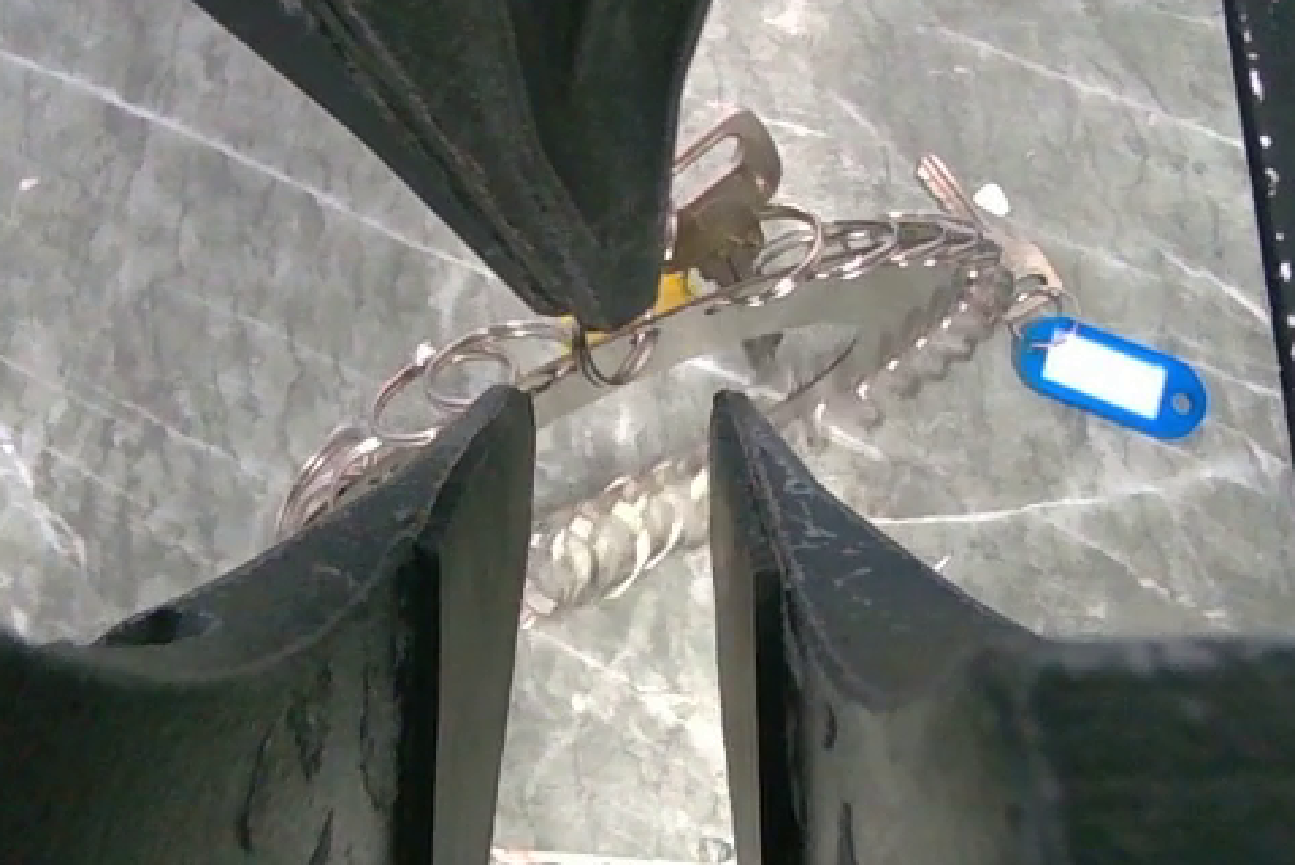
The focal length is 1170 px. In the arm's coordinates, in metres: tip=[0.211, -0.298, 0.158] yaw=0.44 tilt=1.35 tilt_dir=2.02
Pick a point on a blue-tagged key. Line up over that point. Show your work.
Blue-tagged key: at (1079, 364)
Going straight down, the gripper lands at: (670, 616)
Offset right in the picture ≈ 0.105 m
Offset up in the picture ≈ 0.062 m
Picture right, in the arm's axes = (cos(yaw), sin(yaw)) = (cos(0.44), sin(0.44)) = (0.905, 0.426)
Picture up, in the arm's axes = (-sin(yaw), cos(yaw)) = (-0.426, 0.905)
Move = offset right × picture right + offset up × picture up = 0.105 × (0.905, 0.426) + 0.062 × (-0.426, 0.905) = (0.069, 0.101) m
Target = tip + move = (0.211, -0.298) + (0.069, 0.101) = (0.280, -0.197) m
Distance to move = √(0.069² + 0.101²) = 0.122 m
Already lined up (within 0.02 m)? 0.122 ≥ 0.02, so no
